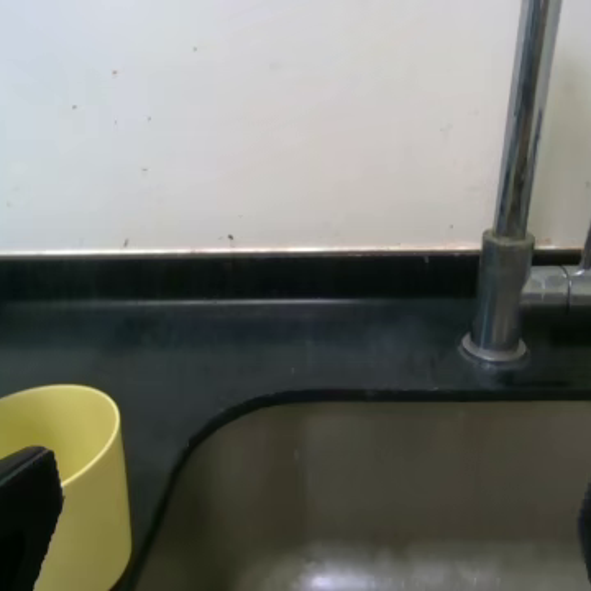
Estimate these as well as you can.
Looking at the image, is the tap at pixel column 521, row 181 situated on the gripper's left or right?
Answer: Right.
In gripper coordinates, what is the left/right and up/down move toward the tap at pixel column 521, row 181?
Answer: Right: 0.140 m / down: 0.034 m.
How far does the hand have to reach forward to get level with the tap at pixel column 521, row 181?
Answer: 0.312 m.
